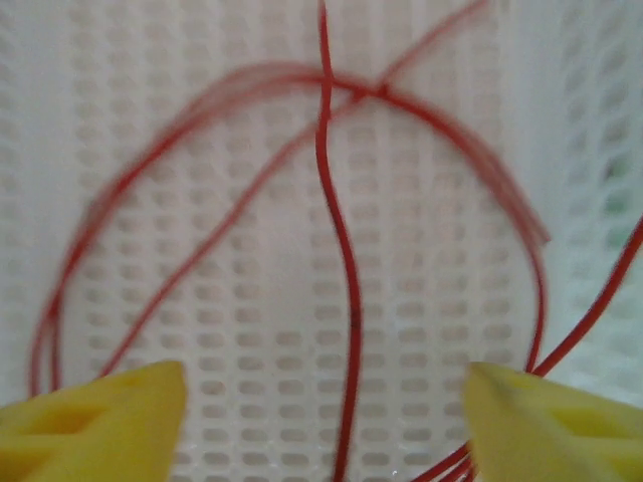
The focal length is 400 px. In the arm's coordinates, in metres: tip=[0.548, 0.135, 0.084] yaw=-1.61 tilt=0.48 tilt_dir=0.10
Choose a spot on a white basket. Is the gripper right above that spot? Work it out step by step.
White basket: at (544, 75)
Where the gripper would land: (335, 330)
Error right in the picture ≈ 0.072 m
Error up in the picture ≈ 0.092 m
Picture right, in the arm's axes = (cos(yaw), sin(yaw)) = (cos(-1.61), sin(-1.61)) = (-0.039, -0.999)
Picture up, in the arm's axes = (-sin(yaw), cos(yaw)) = (0.999, -0.039)
Move = error right × picture right + error up × picture up = 0.072 × (-0.039, -0.999) + 0.092 × (0.999, -0.039) = (0.089, -0.076) m
New position = tip + move = (0.548, 0.135) + (0.089, -0.076) = (0.637, 0.059) m
Distance to move = √(0.089² + (-0.076)²) = 0.117 m
Lined up (within 0.02 m)? 0.117 ≥ 0.02, so no
